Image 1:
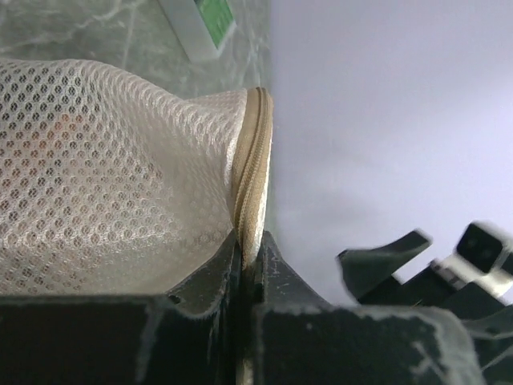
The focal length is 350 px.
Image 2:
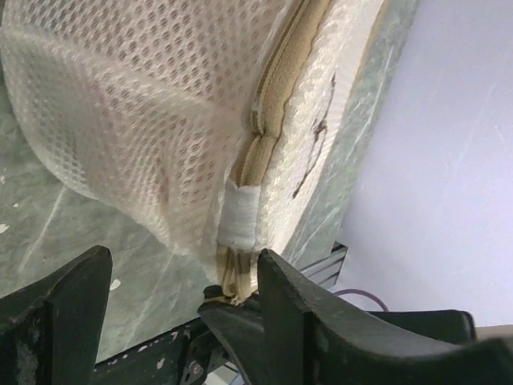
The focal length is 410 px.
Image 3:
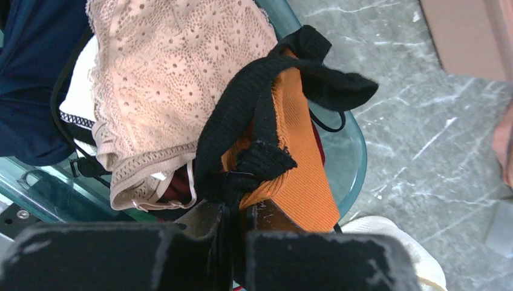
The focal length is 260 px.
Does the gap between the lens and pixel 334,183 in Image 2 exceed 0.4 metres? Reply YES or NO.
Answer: YES
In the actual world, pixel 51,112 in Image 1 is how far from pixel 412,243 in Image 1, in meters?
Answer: 0.327 metres
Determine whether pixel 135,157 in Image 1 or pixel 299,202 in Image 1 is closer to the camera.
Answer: pixel 135,157 in Image 1
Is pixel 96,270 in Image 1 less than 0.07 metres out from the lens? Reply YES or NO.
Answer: NO
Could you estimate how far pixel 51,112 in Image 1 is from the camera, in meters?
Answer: 0.184 metres
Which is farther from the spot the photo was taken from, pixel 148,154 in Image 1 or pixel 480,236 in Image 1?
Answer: pixel 480,236 in Image 1
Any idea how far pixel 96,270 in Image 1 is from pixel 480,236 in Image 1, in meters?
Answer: 0.340 metres
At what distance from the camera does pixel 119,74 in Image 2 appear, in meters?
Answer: 0.133 metres
